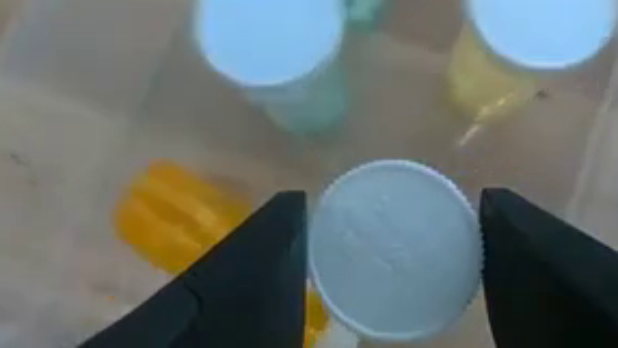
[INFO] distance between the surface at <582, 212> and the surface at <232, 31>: 0.111 m
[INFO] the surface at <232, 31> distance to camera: 0.124 m
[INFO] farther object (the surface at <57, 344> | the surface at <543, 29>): The surface at <57, 344>
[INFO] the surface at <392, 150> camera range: 0.189 m
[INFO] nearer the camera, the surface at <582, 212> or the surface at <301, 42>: The surface at <301, 42>
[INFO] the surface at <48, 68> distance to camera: 0.199 m
